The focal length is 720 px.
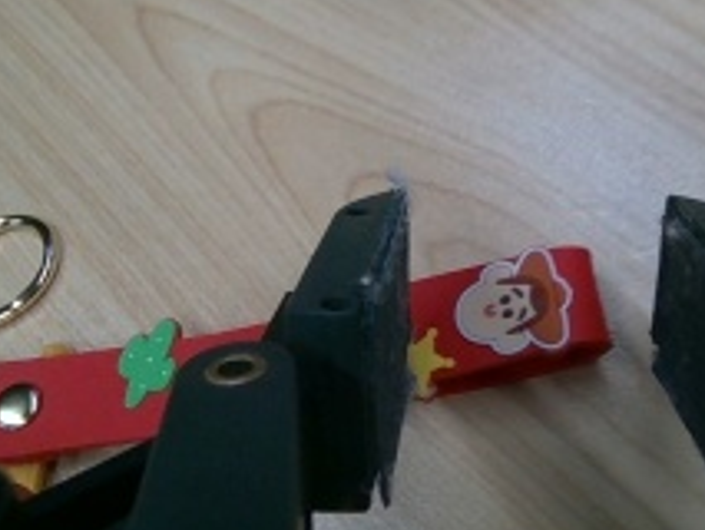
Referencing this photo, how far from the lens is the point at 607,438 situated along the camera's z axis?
10.7 centimetres

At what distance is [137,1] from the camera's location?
7.01 inches

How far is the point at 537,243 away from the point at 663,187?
25 mm

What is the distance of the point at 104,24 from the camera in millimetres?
178

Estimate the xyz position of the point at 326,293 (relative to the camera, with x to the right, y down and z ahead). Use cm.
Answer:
(-0.2, 0.3, 7.7)

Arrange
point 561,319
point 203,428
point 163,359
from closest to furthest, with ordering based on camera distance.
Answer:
point 203,428 < point 561,319 < point 163,359

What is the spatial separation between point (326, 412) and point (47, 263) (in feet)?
0.317

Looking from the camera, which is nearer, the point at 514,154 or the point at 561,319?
the point at 561,319

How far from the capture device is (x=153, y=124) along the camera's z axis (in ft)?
0.527

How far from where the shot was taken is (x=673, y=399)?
0.340ft

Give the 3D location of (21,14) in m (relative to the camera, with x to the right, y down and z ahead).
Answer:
(-0.080, -0.061, 0.188)

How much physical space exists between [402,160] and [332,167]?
0.55 inches

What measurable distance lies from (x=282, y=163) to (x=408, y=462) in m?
0.064

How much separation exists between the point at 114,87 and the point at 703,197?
127mm

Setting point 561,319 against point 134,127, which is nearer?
point 561,319

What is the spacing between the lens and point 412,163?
13.7 centimetres

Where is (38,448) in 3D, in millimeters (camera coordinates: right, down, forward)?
(-49, 29, 126)

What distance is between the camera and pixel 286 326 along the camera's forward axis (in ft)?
0.246

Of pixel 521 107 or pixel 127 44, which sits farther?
pixel 127 44

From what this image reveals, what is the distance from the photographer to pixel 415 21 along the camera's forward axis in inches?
5.92

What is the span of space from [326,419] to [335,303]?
12 mm

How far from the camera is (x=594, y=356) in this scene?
10.5 centimetres

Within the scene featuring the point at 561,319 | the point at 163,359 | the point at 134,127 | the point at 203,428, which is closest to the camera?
the point at 203,428
